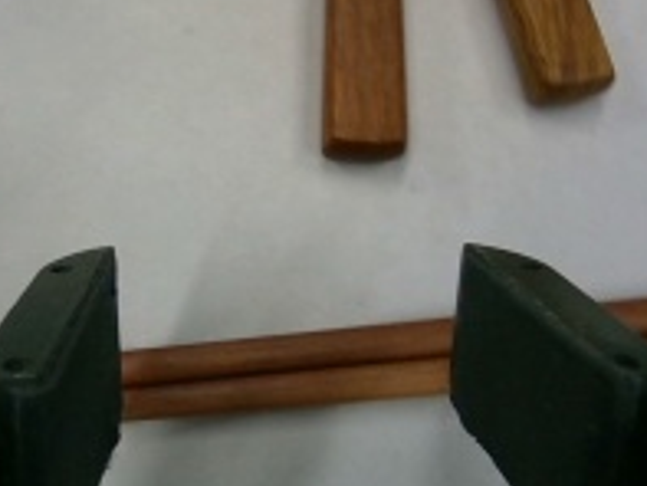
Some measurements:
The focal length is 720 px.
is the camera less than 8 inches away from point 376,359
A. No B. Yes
B
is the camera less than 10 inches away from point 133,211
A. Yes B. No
A
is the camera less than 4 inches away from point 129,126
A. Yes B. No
B
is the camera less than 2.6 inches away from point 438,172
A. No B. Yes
A
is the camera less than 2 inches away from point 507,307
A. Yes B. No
B
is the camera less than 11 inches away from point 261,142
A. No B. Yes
B
